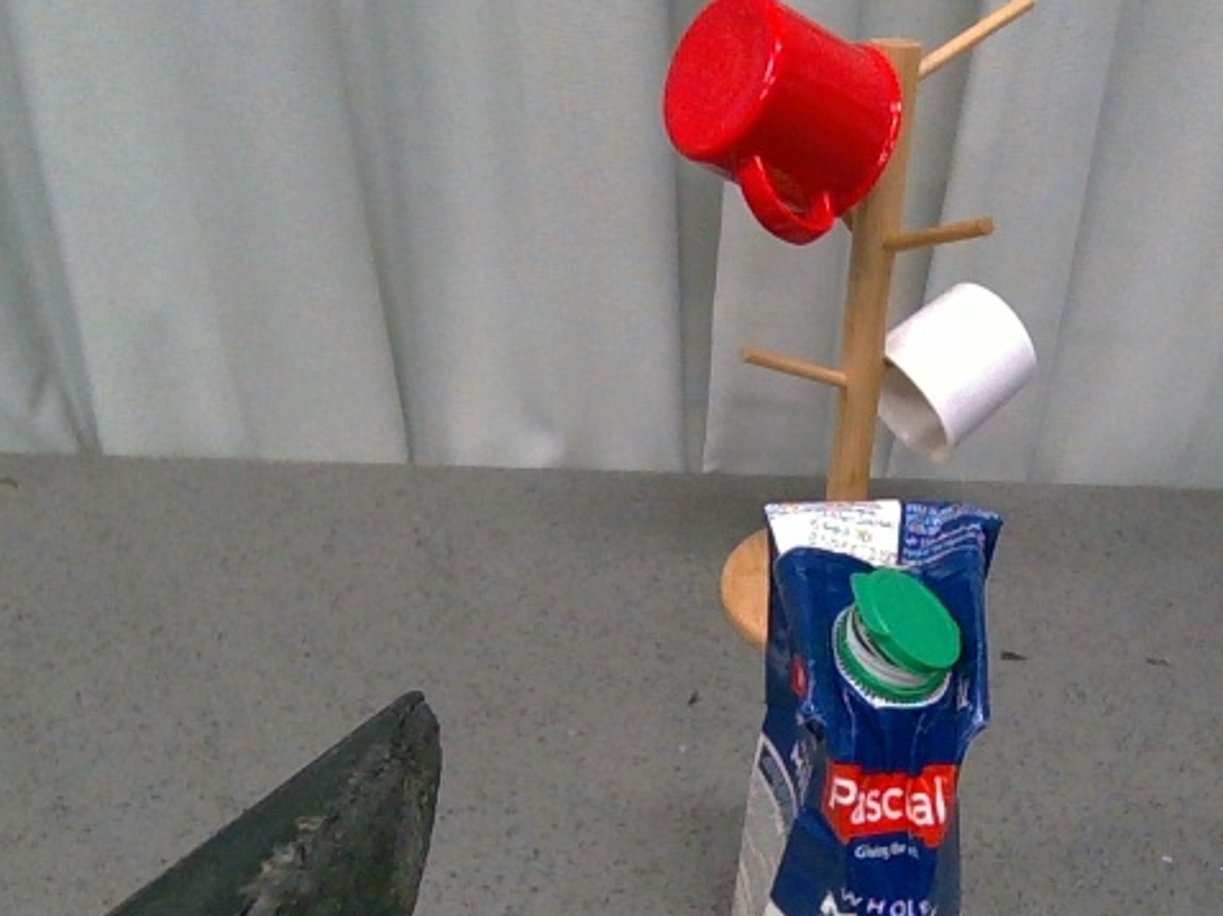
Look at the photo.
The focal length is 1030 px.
Check whether the width of the small white cup at (958, 356) is under 10 cm. Reply YES or NO.
YES
The red mug width? Answer in a sentence.
The real-world width of the red mug is close to 6.7 cm.
Identify whichever of the red mug and the wooden mug tree lies farther from the camera. Answer in a sentence.
Seen from the camera, of the red mug and the wooden mug tree the further one is the wooden mug tree.
longest dimension the red mug
Answer in a sentence.
Based on the photo, the length of the red mug is estimated at 9.4 cm.
